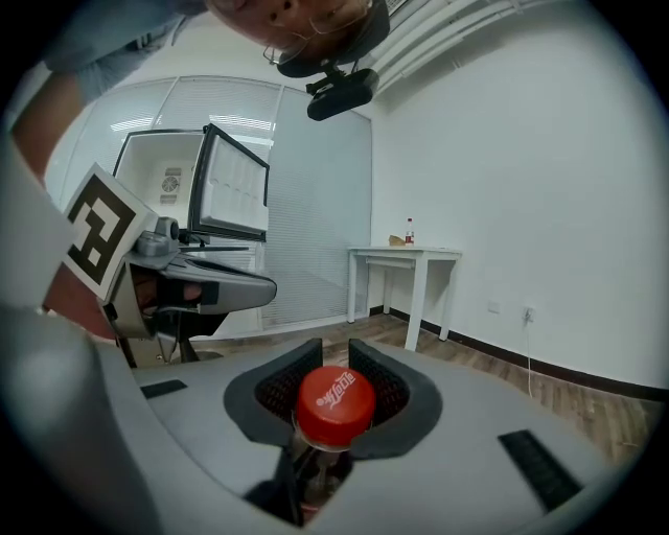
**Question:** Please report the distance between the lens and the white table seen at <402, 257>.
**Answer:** Approximately 92.1 cm.

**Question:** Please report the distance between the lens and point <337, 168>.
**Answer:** Approximately 136.5 cm.

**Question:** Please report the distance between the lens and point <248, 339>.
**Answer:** Approximately 107.9 cm.

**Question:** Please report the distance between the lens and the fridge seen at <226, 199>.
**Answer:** Approximately 54.3 cm.

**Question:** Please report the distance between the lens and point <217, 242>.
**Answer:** Approximately 98.1 cm.

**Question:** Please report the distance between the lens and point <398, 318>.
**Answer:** Approximately 160.2 cm.

